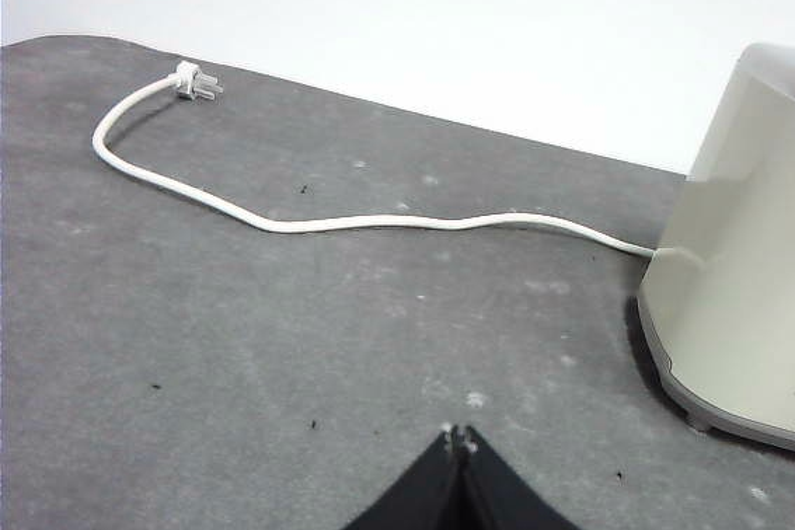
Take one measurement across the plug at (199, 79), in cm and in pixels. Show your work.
Actual size ≈ 3.8 cm
Edge pixels: (178, 79), (218, 79)
Apparent size = 218 − 178 = 40 px
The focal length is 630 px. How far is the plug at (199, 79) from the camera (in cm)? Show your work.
Depth = focal length × actual size / apparent size = 630 × 3.8 / 40 = 59.9 cm
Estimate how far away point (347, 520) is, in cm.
26.2
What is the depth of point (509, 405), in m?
0.341
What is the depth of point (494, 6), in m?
0.687
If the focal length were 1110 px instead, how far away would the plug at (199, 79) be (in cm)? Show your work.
Depth = focal length × actual size / apparent size = 1110 × 3.8 / 40 = 105.5 cm
